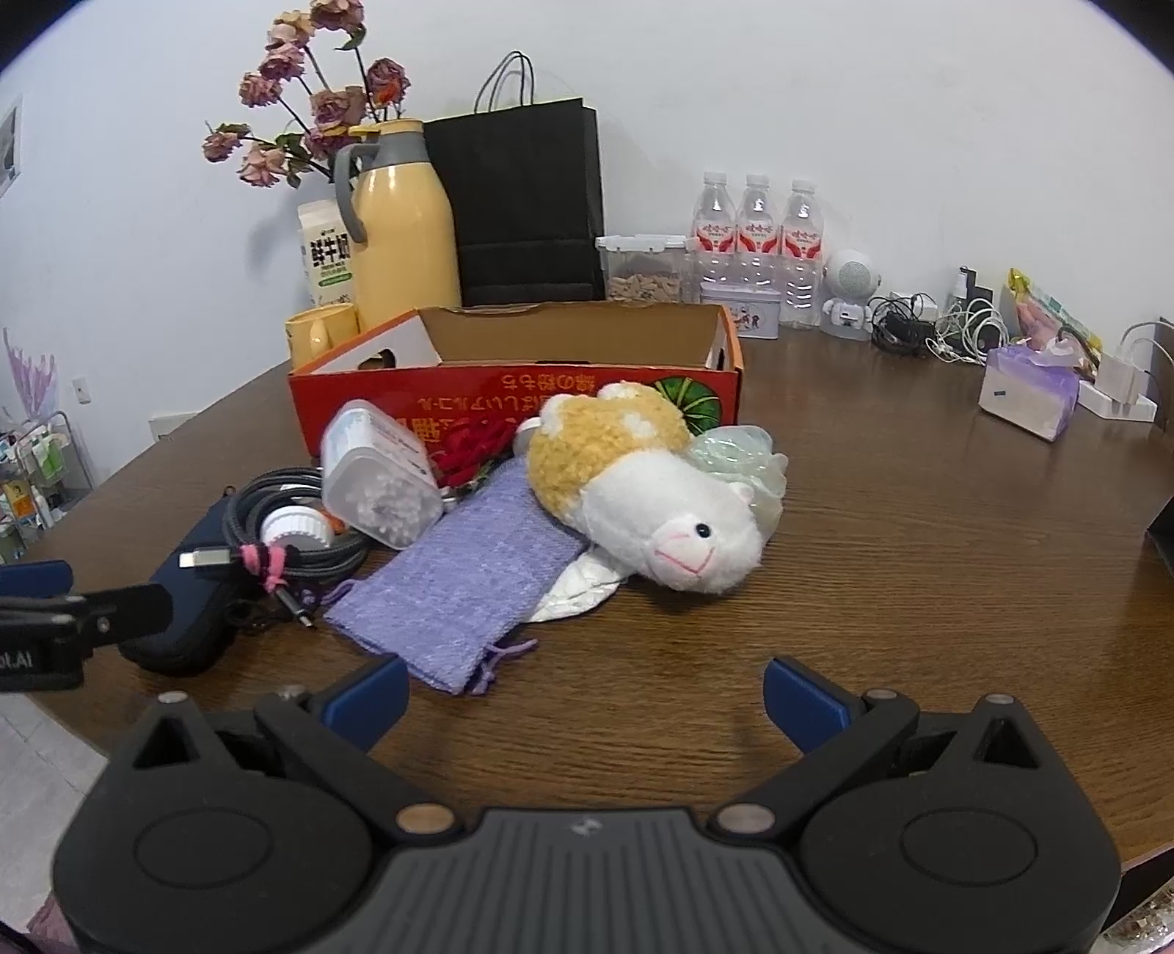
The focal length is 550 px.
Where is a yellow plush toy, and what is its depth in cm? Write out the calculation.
Position in the image: (605, 461)
Edges: (542, 410), (760, 560)
Span in the image = √((760 - 542)² + (560 - 410)²) = 265 px
True span ≈ 11.7 cm
Distance = focal length · true span / span in the image = 550 · 11.7 / 265 = 24.3 cm
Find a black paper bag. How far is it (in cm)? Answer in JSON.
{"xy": [519, 173], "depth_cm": 60.9}
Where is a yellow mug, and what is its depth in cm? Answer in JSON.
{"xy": [320, 329], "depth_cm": 55.3}
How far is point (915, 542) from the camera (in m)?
0.275
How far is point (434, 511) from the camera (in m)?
0.281
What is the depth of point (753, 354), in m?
0.593
